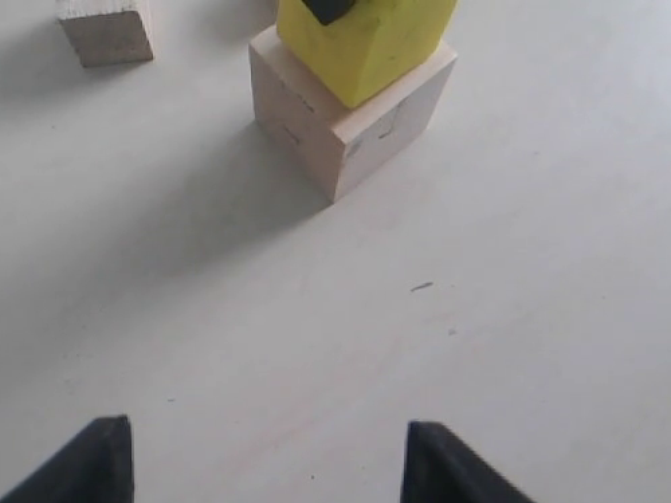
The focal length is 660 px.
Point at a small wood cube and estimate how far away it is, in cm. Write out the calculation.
Position in the image: (106, 32)
Edge pixels: (66, 33), (149, 33)
Size in the image = 149 - 66 = 83 px
Real size ~ 5.1 cm
Depth = focal length * real size / size in the image = 660 * 5.1 / 83 = 40.6 cm
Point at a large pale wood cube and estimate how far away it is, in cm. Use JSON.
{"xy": [342, 144], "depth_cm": 34.3}
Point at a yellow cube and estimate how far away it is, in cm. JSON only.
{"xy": [381, 39], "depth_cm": 28.7}
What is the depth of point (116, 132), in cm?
43.4
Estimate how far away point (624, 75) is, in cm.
43.4
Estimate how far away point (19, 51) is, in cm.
45.2
